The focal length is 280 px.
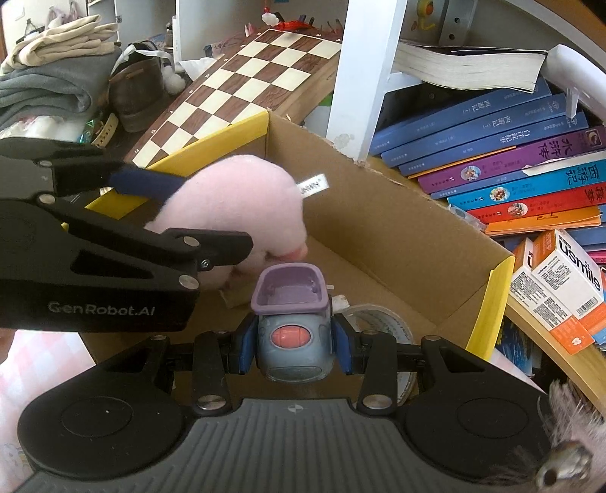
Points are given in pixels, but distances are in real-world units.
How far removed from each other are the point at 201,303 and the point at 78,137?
0.294m

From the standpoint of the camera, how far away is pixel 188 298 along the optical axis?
8.2 cm

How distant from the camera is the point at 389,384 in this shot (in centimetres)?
6.2

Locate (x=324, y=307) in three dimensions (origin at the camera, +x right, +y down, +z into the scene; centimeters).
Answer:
(1.3, 2.3, 11.7)

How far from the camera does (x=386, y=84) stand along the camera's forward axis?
0.199m

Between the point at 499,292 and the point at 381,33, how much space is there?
0.197 metres

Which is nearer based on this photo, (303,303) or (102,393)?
(102,393)

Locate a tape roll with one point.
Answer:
[383,317]

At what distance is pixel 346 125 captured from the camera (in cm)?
23.0

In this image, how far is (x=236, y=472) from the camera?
0.037m

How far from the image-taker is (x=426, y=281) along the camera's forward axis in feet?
0.735

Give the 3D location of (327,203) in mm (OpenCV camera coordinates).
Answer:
(30, -44, 251)

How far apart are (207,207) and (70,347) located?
20.1 centimetres

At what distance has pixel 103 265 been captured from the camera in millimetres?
69

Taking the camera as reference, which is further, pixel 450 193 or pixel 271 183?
pixel 450 193

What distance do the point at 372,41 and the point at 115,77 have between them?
0.987 feet

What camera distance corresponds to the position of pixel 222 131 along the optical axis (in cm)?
20.5

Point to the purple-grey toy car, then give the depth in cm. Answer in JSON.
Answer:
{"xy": [292, 338], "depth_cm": 11.1}

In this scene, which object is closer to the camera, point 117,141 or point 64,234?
point 64,234
